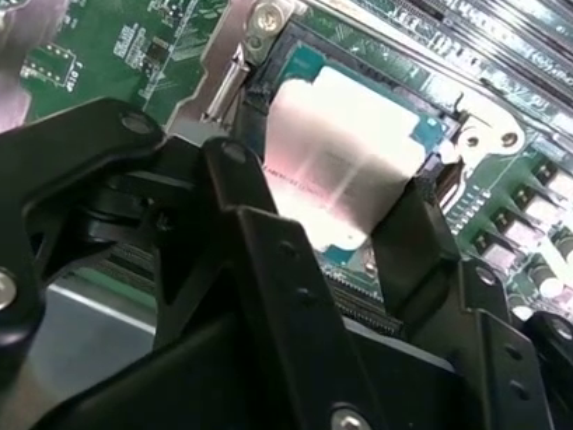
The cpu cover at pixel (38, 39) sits 11 cm from the camera.
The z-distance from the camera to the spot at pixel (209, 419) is 7 cm.
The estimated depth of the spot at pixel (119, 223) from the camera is 11 cm.
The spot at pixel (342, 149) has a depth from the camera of 15 cm.
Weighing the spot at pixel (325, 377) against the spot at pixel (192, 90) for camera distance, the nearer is the spot at pixel (325, 377).
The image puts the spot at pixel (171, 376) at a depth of 7 cm.
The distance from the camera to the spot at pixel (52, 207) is 9 cm.
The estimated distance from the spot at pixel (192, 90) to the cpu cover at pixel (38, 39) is 6 cm.
